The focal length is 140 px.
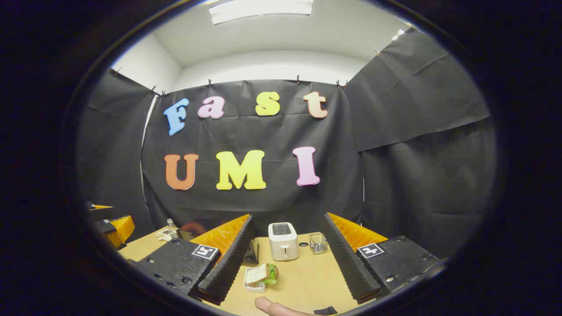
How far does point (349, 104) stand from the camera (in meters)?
1.11

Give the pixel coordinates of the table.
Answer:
(307,282)

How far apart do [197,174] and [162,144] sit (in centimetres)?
48.6

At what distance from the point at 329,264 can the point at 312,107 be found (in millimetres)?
1207

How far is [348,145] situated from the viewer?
3.474ft

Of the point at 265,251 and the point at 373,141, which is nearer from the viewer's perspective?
the point at 265,251

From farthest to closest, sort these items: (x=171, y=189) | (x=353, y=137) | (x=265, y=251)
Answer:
1. (x=353, y=137)
2. (x=171, y=189)
3. (x=265, y=251)

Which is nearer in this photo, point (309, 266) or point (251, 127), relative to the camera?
point (309, 266)

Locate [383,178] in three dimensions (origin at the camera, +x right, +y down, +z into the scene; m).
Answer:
(0.664, 0.133, 0.763)

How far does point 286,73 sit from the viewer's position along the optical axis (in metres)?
1.17

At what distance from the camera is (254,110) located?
3.381ft

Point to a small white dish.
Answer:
(257, 289)

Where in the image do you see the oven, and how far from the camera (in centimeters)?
[252, 251], 46.4 centimeters

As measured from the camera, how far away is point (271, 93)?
41.89 inches

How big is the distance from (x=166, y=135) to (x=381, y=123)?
1666 millimetres

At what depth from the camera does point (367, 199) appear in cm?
91.4

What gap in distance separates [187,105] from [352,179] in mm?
1571

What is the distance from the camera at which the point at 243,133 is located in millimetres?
1004

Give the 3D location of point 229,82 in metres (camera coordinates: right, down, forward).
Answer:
(-0.482, -0.792, 1.010)

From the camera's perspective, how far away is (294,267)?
452mm
